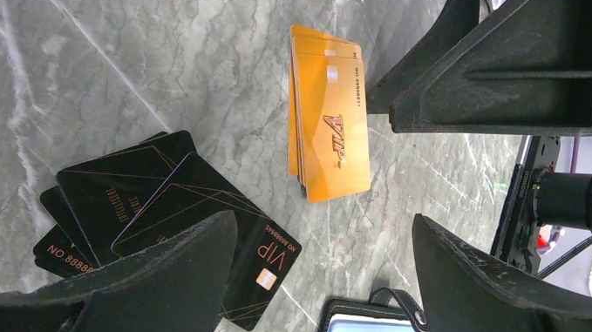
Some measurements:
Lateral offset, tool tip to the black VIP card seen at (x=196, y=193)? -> 6.0 centimetres to the left.
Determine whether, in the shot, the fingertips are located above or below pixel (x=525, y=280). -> Above.
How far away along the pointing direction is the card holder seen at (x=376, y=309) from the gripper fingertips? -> 1.5 centimetres.
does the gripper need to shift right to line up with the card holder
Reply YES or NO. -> YES.
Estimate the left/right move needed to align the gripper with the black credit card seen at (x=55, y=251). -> 10.1 centimetres to the left.
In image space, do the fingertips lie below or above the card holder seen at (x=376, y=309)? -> Above.
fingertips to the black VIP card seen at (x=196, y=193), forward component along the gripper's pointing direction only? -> 2.4 centimetres.
